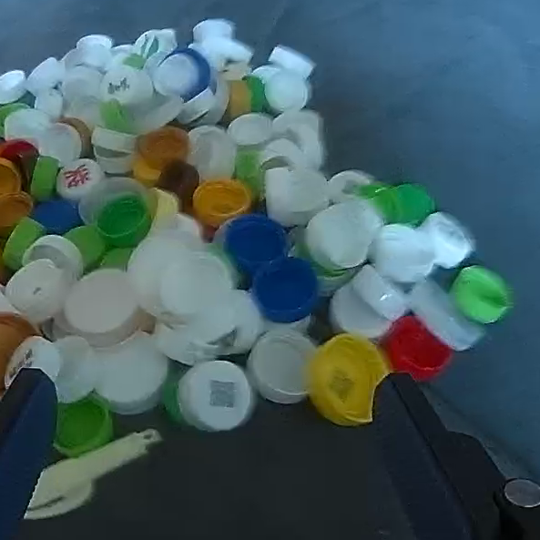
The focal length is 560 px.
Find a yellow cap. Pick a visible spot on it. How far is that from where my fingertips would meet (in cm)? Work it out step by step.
Where the fingertips would meet: at (214, 387), depth ≈ 12.9 cm
Yellow cap: at (346, 377), depth ≈ 23.2 cm
Ahead = object depth - fingertip depth = 23.2 - 12.9 = 10.3 cm
Right of the fingertips ≈ 5.8 cm
Down from the fingertips ≈ 2.6 cm
Straight-line distance = √(ahead² + right² + down²) = √(10.3² + 5.8² + 2.6²) = 12.1 cm
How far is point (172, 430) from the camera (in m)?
0.236
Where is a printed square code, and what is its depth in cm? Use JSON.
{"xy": [219, 395], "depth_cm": 22.8}
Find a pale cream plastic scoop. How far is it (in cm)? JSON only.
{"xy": [86, 463], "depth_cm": 22.0}
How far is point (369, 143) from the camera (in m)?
0.351
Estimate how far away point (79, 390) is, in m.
0.236
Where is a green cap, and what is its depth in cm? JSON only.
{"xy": [84, 420], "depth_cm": 23.0}
